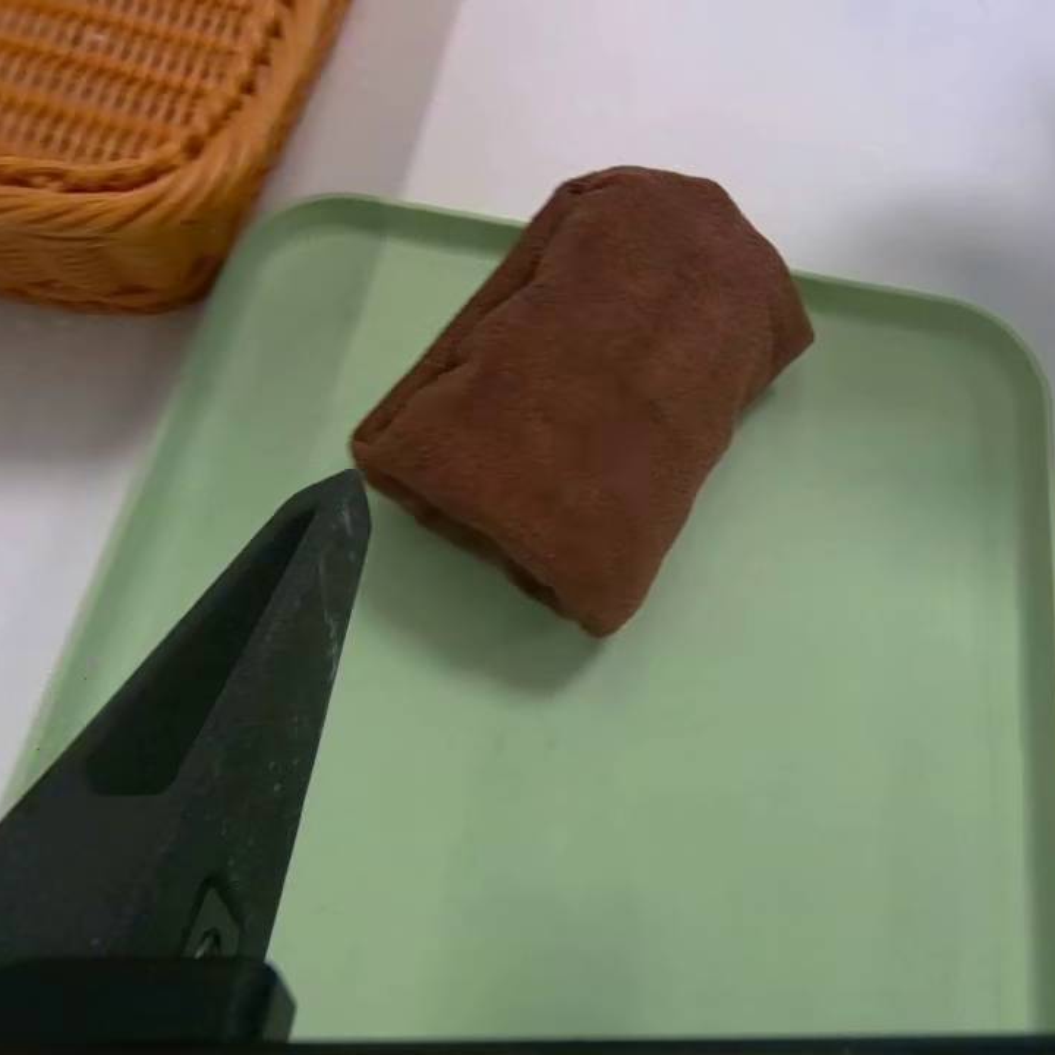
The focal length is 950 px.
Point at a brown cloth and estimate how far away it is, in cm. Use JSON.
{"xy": [548, 434], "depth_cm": 22.9}
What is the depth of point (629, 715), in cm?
26.0
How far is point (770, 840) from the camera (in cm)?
25.0
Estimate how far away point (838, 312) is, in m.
0.324
